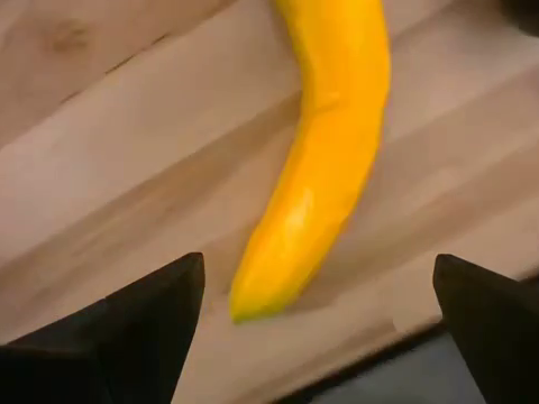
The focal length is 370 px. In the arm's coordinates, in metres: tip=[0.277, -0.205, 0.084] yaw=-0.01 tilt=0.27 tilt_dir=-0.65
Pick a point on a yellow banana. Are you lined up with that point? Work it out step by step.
Yellow banana: at (319, 156)
Going straight down, the gripper lands at: (289, 199)
Gap right in the picture ≈ 0.012 m
Gap up in the picture ≈ 0.018 m
Picture right, in the arm's axes = (cos(yaw), sin(yaw)) = (cos(-0.01), sin(-0.01)) = (1.000, -0.010)
Picture up, in the arm's axes = (-sin(yaw), cos(yaw)) = (0.010, 1.000)
Move = gap right × picture right + gap up × picture up = 0.012 × (1.000, -0.010) + 0.018 × (0.010, 1.000) = (0.012, 0.018) m
New position = tip + move = (0.277, -0.205) + (0.012, 0.018) = (0.289, -0.187) m
Distance to move = √(0.012² + 0.018²) = 0.022 m
Lined up (within 0.02 m)? 0.022 ≥ 0.02, so no
